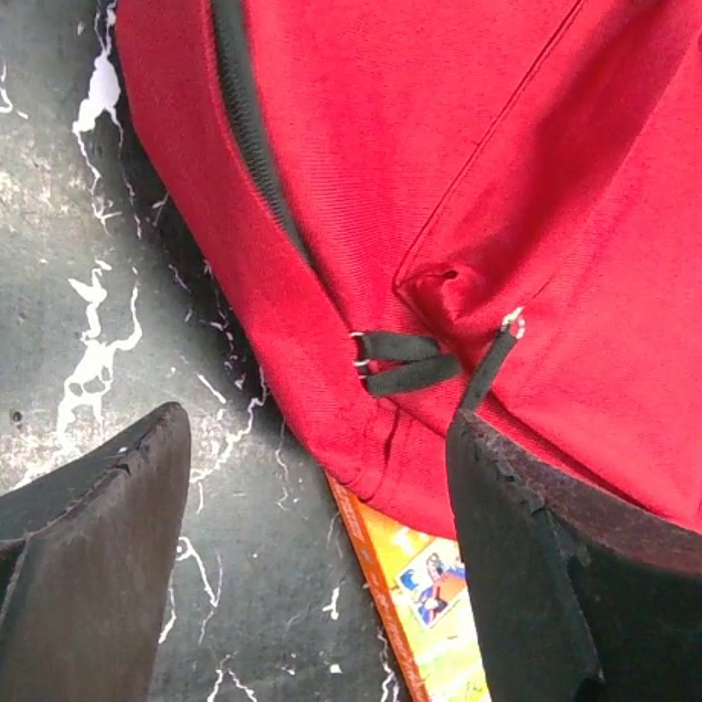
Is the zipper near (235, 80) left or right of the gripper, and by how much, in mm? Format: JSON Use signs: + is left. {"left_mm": 24}
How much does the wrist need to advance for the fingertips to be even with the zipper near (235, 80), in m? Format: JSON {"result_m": 0.10}
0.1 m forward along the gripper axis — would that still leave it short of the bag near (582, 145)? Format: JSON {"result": true}
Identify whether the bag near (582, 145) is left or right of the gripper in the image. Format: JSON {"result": "right"}
